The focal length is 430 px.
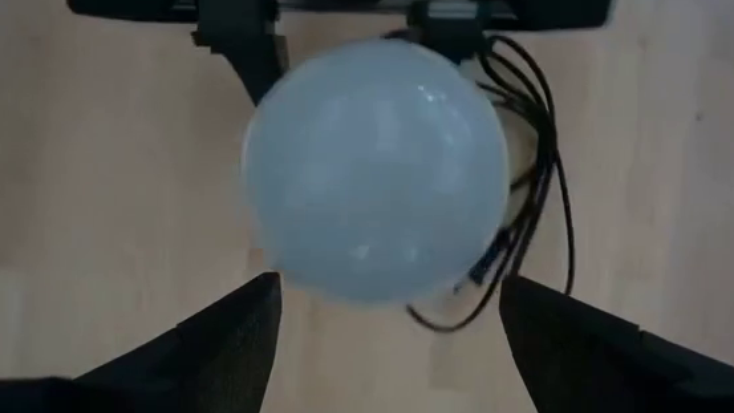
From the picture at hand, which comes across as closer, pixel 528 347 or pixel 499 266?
pixel 528 347

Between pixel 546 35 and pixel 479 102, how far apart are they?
0.250 meters

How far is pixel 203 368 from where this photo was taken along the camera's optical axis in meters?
0.062

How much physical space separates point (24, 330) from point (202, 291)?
10.7 centimetres

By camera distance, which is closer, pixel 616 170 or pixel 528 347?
pixel 528 347

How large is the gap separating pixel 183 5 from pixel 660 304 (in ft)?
1.167

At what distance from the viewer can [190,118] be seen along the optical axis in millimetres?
263

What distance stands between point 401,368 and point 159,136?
215 mm

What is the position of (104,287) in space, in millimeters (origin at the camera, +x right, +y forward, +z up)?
(-162, 257, -50)

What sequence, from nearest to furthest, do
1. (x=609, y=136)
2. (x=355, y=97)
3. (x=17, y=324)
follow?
(x=355, y=97)
(x=17, y=324)
(x=609, y=136)

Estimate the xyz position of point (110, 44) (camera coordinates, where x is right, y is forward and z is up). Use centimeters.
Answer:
(-15.4, 25.4, 9.7)

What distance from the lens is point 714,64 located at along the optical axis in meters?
0.322

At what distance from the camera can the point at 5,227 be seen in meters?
0.247

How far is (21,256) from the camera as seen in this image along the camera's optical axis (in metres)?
0.248

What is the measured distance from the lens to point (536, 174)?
0.985 feet

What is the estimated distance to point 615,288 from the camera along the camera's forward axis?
0.313 m

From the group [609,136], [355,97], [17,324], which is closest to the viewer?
[355,97]

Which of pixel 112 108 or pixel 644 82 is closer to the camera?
pixel 112 108

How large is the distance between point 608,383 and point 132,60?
11.21 inches

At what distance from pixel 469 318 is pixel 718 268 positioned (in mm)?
197

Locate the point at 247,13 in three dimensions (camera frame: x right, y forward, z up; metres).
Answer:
(-0.038, 0.137, 0.061)

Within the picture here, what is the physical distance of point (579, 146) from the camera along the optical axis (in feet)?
1.004

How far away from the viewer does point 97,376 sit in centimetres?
5.6
